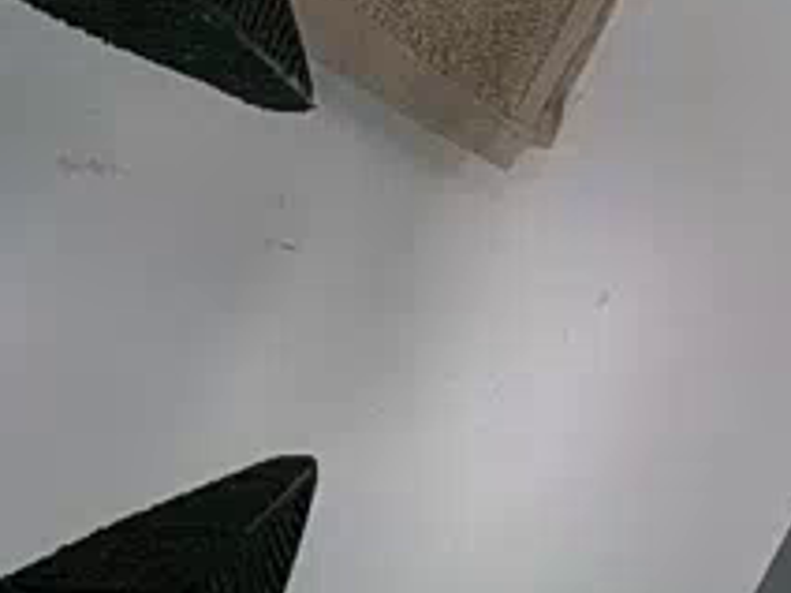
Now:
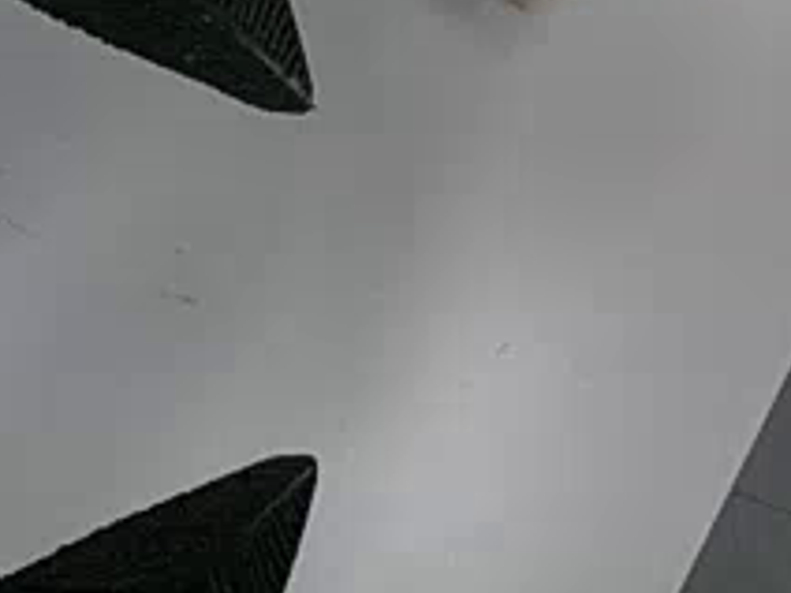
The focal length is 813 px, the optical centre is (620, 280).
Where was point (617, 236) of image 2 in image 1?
[726, 190]
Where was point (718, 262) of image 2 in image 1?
out of view
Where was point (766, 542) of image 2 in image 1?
out of view
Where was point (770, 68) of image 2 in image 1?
out of view
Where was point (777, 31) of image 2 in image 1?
out of view
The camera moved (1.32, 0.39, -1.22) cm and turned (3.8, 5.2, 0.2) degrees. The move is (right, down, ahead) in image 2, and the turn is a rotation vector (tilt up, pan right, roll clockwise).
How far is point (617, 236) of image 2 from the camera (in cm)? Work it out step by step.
In image 1: (726, 190)
Lens distortion: small
Without the rotation = (726, 190) rotated by (-3.8, -5.2, -0.2) degrees = (651, 245)
Shift in x = 651 − 617 = 34 px
Pixels from centre = 651 − 620 = 31 px
Depth = (focal length × move right − pixels from centre × move ahead) ÷ shift = (813 × 1.32 − 31 × (-1.22)) ÷ 34 = (1073.16 − (-37.82)) ÷ 34 = 1110.98 ÷ 34 = 32.7 cm
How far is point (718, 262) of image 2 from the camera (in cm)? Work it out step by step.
In image 1: out of view, so can't triangulate
Depth ≈ 35.9 cm
